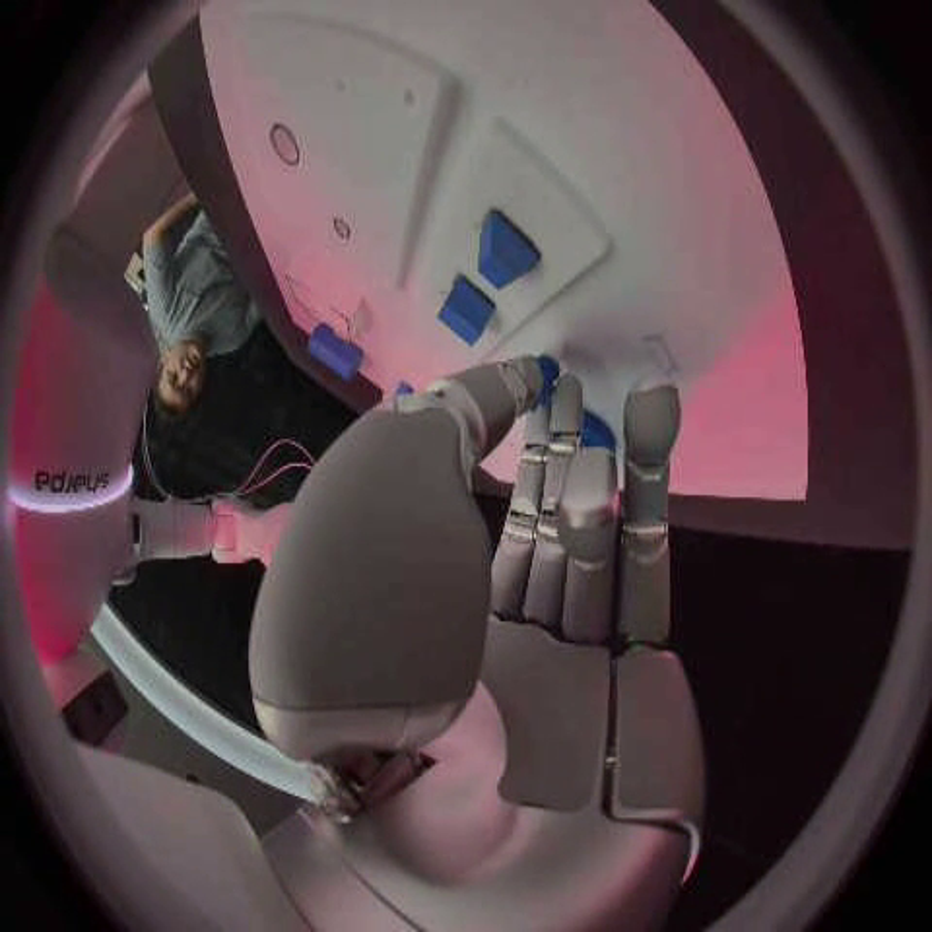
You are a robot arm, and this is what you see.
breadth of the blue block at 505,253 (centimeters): 1.8
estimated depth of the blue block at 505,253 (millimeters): 77
